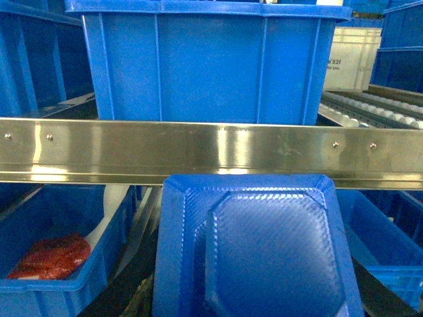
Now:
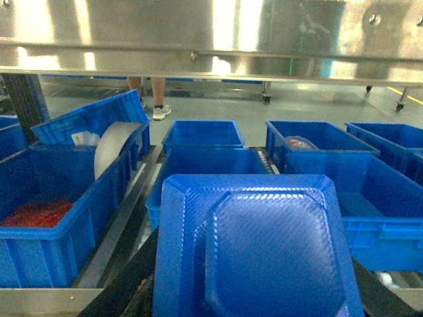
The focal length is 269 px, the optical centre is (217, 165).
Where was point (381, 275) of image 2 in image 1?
hidden
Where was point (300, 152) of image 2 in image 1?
hidden
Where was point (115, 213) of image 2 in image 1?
[123, 248]
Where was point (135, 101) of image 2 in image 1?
hidden
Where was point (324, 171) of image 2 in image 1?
hidden
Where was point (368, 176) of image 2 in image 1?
[356, 210]
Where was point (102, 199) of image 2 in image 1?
[112, 240]
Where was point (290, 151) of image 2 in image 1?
hidden
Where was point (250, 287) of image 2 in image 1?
on the gripper
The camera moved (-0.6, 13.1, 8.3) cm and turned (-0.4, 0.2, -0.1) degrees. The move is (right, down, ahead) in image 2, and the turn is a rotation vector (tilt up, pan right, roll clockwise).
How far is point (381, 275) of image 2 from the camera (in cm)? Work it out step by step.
Same point in image 1: hidden, so can't triangulate
Depth by eye ≈ 64.6 cm
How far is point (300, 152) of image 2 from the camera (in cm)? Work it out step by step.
Same point in image 1: hidden, so can't triangulate
Depth by eye ≈ 98.5 cm
